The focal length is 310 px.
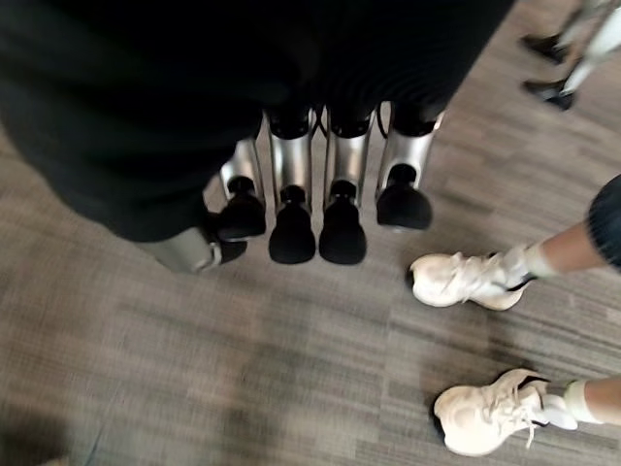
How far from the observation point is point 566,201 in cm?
88.9

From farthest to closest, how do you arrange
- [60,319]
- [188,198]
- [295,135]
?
[60,319] > [295,135] > [188,198]

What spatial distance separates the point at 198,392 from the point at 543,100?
4.389ft

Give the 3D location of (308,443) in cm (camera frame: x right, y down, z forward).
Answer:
(2.3, 37.0, 58.3)

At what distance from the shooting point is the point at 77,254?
24.34 inches

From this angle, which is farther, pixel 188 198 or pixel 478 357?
pixel 478 357

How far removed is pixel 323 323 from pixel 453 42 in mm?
625

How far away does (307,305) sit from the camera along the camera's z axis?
2.169ft

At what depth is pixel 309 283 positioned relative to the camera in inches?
26.65

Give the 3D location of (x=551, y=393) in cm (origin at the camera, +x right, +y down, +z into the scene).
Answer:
(47.4, 27.0, 56.6)

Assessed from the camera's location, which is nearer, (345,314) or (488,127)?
(345,314)

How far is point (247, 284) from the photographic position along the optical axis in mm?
655

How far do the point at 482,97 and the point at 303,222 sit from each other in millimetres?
1129

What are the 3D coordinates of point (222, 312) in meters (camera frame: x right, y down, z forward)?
(-0.150, 0.132, 0.630)

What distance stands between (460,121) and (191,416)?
103.0 centimetres

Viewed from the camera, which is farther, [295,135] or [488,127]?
[488,127]

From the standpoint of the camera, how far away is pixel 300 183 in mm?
130

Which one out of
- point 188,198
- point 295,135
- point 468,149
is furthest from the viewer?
point 468,149

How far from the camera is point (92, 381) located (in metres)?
0.56

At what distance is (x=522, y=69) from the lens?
105.0cm

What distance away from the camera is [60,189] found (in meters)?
0.07

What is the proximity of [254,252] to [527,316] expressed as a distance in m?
0.67

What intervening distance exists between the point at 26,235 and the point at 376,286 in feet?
2.42
